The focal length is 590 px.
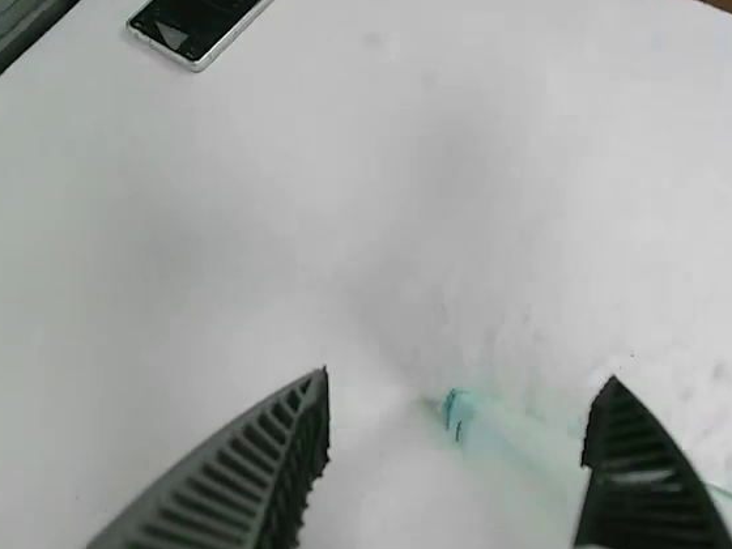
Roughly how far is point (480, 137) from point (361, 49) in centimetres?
9.6

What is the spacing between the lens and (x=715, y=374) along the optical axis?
1.100 ft

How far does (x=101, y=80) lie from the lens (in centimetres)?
36.7

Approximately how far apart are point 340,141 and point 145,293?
14.7cm

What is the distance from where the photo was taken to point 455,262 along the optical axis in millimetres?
348

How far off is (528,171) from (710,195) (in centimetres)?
10.6

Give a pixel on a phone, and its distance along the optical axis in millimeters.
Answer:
(221, 1), 381 millimeters

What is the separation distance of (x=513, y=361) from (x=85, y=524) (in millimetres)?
241

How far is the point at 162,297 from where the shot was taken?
1.110 feet

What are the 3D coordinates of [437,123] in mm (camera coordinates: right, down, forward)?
(44, -94, 368)

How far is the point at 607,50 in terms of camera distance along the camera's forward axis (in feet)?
1.244

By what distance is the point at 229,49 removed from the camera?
14.81 inches

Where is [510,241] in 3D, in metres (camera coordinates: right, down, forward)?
(0.084, -0.020, 0.351)

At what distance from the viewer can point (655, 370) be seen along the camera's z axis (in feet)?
1.099

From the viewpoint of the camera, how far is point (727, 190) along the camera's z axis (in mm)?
359
